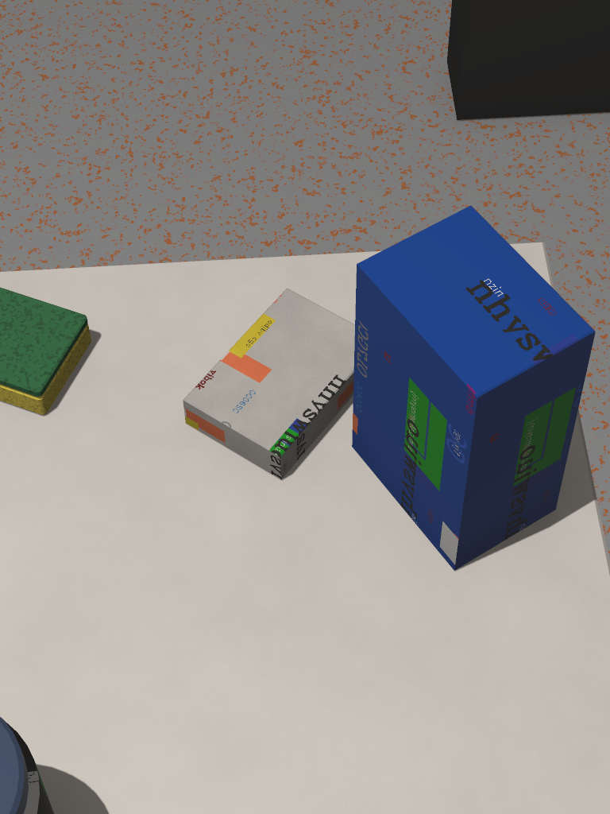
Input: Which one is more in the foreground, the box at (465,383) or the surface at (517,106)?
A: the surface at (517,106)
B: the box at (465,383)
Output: B: the box at (465,383)
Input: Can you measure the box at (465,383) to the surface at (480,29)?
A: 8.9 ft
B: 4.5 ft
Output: B: 4.5 ft
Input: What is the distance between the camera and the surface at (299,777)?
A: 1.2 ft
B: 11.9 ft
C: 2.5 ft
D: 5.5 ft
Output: C: 2.5 ft
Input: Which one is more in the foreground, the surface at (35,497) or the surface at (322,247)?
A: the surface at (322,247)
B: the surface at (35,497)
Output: B: the surface at (35,497)
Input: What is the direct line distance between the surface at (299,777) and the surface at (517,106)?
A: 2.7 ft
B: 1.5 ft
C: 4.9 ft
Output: C: 4.9 ft
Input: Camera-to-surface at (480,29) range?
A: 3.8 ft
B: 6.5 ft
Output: B: 6.5 ft
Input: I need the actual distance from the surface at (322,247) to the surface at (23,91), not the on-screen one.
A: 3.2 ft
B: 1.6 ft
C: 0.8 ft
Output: B: 1.6 ft
